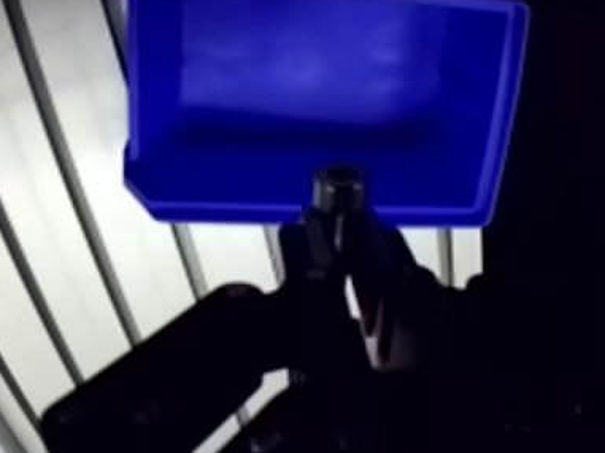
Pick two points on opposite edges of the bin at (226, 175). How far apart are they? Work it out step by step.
Real size: about 17.1 cm
Opposite edges: (129, 92), (515, 108)
Apparent size = sqrt((515 - 129)^2 + (108 - 92)^2) = 386 px
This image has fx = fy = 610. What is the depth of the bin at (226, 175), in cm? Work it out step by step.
Depth = focal length * real size / apparent size = 610 * 17.1 / 386 = 27.0 cm
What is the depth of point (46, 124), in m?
0.32
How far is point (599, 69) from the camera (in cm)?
127.6
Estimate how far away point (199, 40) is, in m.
0.30
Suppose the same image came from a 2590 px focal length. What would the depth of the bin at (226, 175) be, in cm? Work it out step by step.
Depth = focal length * real size / apparent size = 2590 * 17.1 / 386 = 114.7 cm
